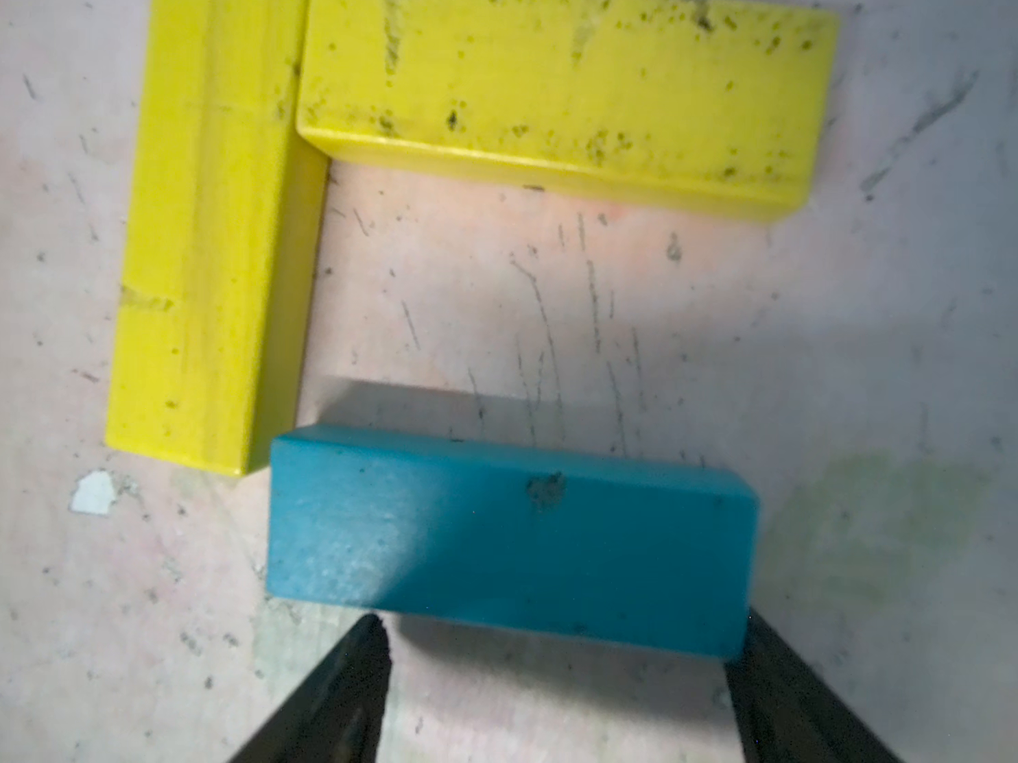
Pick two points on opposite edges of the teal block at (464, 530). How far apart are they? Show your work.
Real span ≈ 8.9 cm
Opposite edges: (271, 505), (750, 568)
Apparent span = √((750 − 271)² + (568 − 505)²) = 483 px
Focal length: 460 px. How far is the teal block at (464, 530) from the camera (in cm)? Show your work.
Distance from the camera = focal length × real span ÷ apparent span = 460 × 8.9 ÷ 483 = 8.5 cm
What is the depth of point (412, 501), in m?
0.086
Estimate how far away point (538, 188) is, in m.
0.096
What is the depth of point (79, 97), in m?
0.103
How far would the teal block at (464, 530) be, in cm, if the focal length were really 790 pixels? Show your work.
Distance from the camera = focal length × real span ÷ apparent span = 790 × 8.9 ÷ 483 = 14.6 cm
